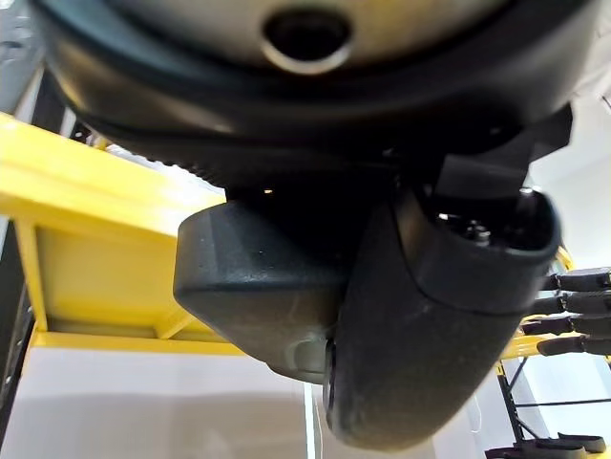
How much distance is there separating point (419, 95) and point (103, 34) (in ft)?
0.163

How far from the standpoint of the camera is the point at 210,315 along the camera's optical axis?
0.282 ft

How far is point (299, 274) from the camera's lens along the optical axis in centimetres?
7.7

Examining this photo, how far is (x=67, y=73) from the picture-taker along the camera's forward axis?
1.86 inches

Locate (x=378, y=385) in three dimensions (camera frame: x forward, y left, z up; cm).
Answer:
(7.6, -1.6, -3.7)

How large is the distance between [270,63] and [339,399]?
0.087 metres

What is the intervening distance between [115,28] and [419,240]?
2.43 inches

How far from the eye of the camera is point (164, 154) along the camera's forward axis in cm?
6.1

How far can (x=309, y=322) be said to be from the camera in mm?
88

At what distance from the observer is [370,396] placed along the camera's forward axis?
0.078m

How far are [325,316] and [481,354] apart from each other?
0.040 meters

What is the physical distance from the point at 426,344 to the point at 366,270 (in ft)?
0.070

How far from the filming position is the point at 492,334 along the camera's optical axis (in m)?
0.061

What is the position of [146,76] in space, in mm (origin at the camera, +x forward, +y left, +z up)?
(47, 28, 27)

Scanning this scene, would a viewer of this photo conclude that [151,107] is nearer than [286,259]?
Yes

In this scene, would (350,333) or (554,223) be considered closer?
(554,223)

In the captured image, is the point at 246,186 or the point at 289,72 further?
the point at 246,186

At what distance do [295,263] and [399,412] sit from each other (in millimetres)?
48

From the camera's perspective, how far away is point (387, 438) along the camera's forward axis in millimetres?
85

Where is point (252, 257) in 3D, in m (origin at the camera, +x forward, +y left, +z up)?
(0.078, 0.018, -0.004)

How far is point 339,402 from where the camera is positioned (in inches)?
3.45
